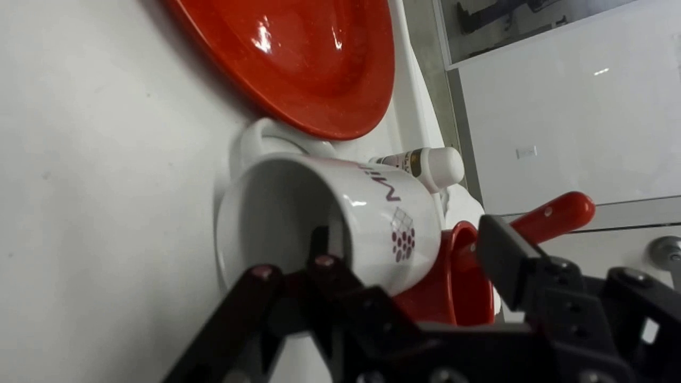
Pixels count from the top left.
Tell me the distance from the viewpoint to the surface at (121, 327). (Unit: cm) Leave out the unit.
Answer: 15.5
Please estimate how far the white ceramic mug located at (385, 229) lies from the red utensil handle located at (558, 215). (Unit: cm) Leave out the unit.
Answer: 8.3
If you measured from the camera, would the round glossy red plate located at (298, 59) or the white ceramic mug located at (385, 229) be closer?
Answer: white ceramic mug
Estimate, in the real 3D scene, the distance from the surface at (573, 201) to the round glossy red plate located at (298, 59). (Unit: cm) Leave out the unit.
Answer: 19.1
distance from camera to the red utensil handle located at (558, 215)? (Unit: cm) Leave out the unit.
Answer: 17.8
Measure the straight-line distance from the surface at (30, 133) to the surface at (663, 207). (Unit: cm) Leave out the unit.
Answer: 130.6
